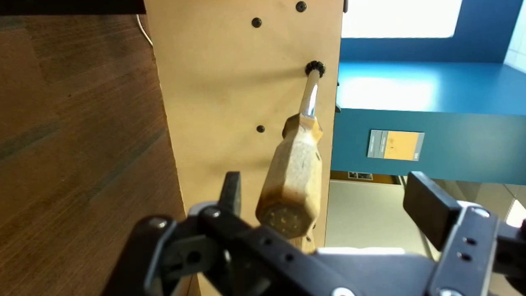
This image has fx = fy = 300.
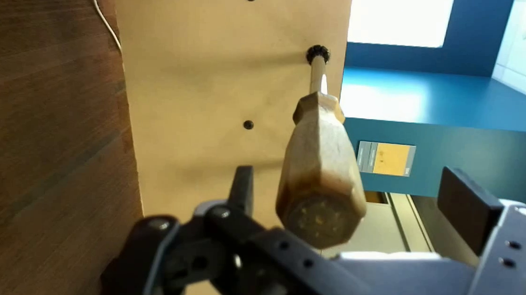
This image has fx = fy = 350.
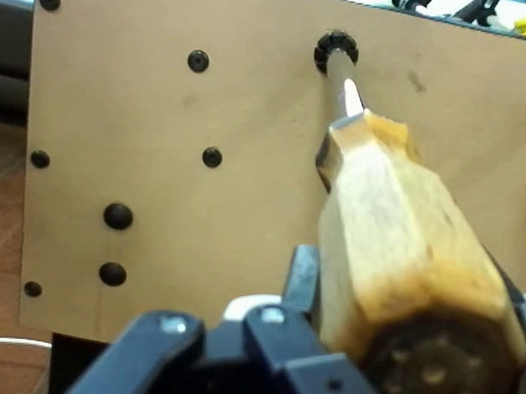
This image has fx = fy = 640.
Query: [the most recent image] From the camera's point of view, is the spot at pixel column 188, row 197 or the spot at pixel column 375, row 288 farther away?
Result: spot at pixel column 188, row 197
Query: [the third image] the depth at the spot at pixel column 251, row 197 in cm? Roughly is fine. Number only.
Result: 46
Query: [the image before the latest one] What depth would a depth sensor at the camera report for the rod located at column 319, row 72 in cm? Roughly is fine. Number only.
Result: 34
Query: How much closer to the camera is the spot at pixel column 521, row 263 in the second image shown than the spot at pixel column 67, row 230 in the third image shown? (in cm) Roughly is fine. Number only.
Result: 40
